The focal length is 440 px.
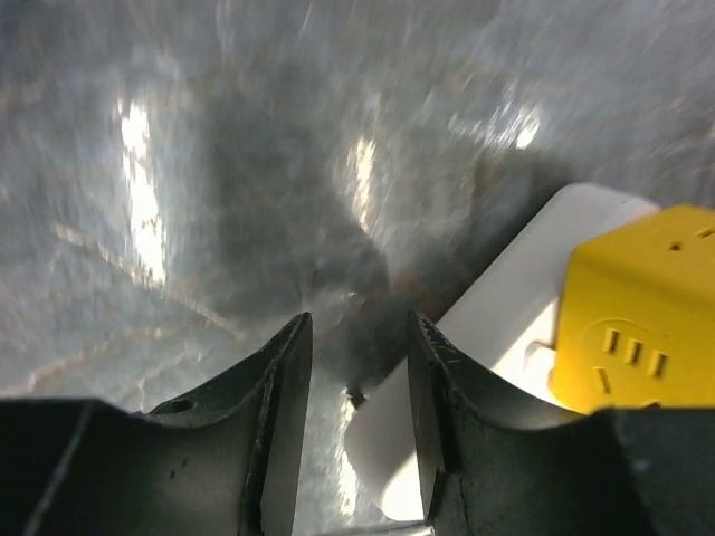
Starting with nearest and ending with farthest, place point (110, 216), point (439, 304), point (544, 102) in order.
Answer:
point (110, 216), point (544, 102), point (439, 304)

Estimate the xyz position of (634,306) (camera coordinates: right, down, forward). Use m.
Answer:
(0.071, 0.010, 0.114)

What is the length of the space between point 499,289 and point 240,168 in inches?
3.67

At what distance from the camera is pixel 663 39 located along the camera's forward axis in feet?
0.492

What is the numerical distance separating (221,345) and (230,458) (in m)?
0.103

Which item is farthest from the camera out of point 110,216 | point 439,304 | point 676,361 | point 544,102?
point 439,304

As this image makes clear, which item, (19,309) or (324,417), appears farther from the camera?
(324,417)

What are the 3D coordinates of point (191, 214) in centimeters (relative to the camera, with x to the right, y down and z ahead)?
(-5.3, -1.7, 13.4)

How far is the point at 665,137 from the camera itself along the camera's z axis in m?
0.167

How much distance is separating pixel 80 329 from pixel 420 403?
11.1 centimetres

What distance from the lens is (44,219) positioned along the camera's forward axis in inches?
4.88

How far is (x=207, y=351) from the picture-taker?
0.155 metres

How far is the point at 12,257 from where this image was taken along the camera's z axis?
0.126 meters

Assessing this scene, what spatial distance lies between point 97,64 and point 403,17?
0.276ft

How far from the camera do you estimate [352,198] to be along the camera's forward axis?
145mm

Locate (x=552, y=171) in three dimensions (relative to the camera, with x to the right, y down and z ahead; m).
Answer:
(0.070, -0.036, 0.161)

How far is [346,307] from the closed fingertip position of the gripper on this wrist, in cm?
1.4

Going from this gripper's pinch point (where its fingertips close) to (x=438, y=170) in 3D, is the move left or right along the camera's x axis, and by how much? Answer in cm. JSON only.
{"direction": "right", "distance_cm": 2.7}

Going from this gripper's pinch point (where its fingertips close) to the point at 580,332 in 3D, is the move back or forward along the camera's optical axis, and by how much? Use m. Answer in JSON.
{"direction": "back", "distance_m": 0.021}

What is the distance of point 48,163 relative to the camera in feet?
0.388

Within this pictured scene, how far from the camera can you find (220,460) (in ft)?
0.178

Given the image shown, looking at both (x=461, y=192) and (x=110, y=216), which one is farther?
(x=461, y=192)

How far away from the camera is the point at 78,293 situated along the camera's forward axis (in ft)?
0.442

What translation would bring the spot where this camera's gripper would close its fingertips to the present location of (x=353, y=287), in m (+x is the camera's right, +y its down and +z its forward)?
(-0.002, -0.012, 0.010)

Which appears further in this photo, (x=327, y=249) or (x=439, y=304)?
(x=439, y=304)

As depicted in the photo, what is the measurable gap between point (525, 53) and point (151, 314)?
14.9cm

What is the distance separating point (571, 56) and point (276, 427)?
146mm
